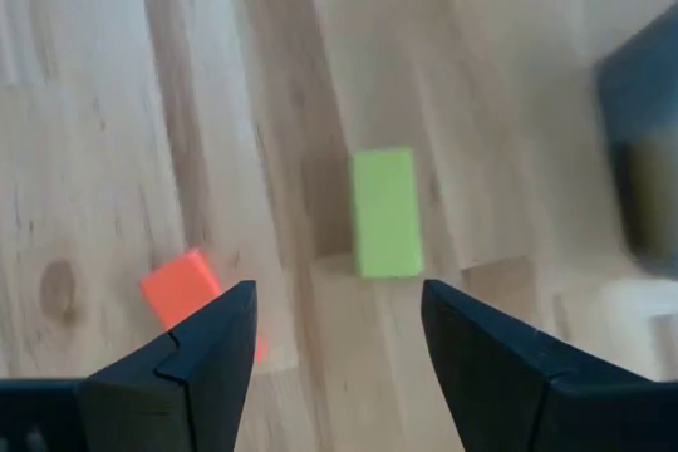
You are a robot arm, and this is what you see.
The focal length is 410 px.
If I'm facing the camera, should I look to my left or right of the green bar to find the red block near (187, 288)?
right
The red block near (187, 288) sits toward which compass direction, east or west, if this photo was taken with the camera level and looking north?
west
